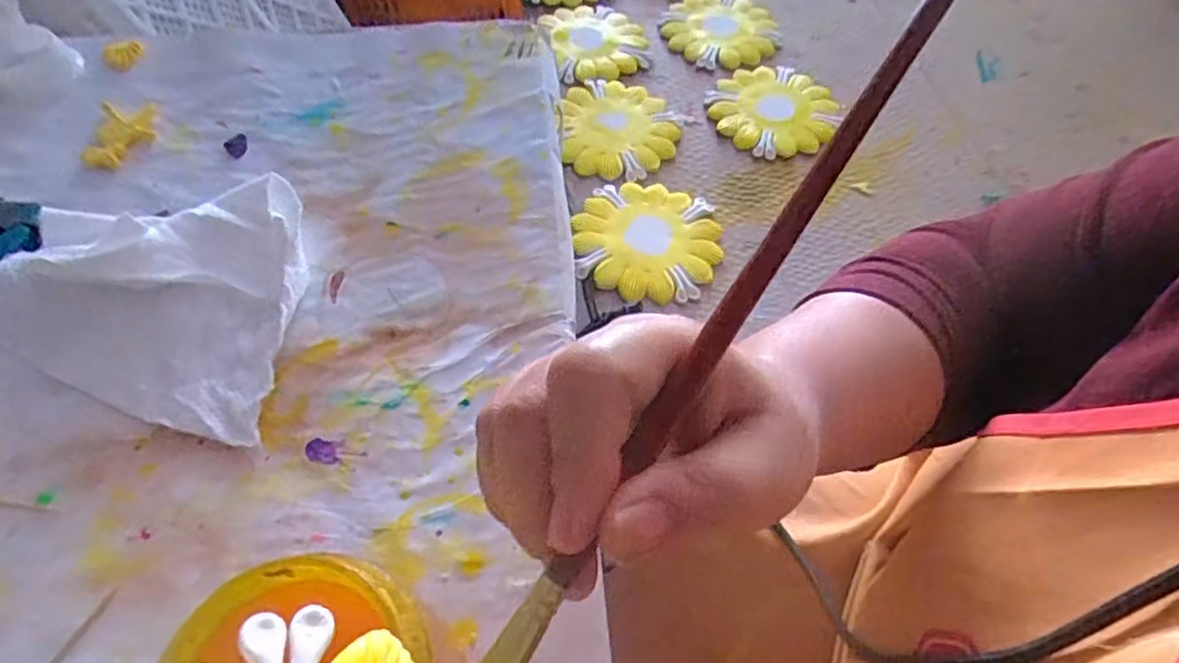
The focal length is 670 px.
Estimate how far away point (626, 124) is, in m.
0.636
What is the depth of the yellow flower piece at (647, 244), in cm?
56.3
